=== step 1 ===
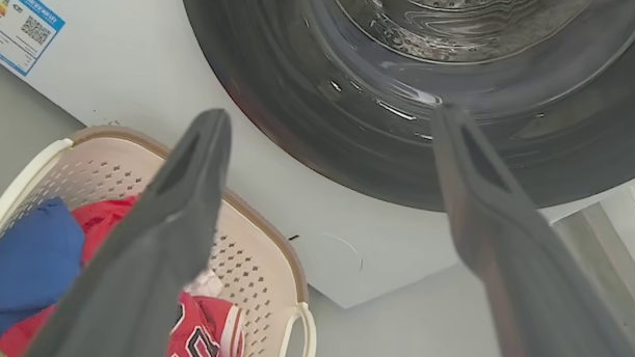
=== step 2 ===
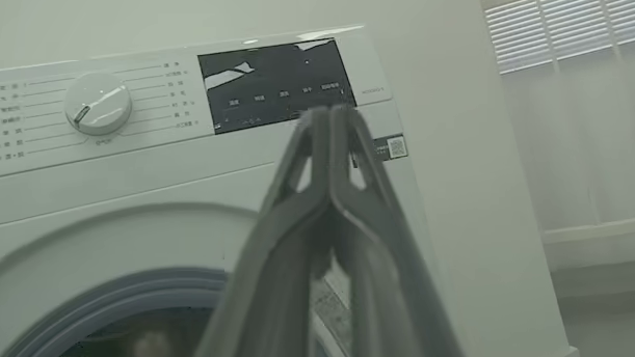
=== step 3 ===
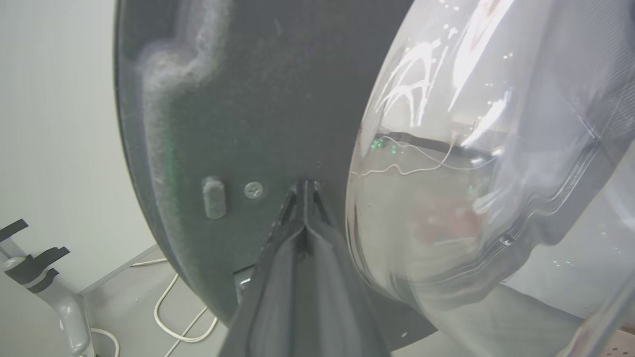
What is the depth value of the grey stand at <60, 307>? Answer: 21.3 inches.
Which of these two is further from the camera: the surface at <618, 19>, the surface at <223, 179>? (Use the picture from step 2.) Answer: The surface at <618, 19>.
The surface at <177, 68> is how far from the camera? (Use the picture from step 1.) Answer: 21.1 inches.
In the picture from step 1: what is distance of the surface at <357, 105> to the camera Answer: 19.5 inches.
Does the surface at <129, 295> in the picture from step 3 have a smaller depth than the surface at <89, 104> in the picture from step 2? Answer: Nope.
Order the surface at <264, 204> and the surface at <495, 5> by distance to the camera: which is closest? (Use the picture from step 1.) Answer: The surface at <495, 5>.
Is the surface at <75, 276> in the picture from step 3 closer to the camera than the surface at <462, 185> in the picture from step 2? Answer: Yep.
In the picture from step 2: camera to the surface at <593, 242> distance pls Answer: 65.5 inches.
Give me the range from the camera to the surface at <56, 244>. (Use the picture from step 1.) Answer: 20.2 inches.
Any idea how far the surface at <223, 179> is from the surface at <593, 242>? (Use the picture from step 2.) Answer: 60.9 inches.
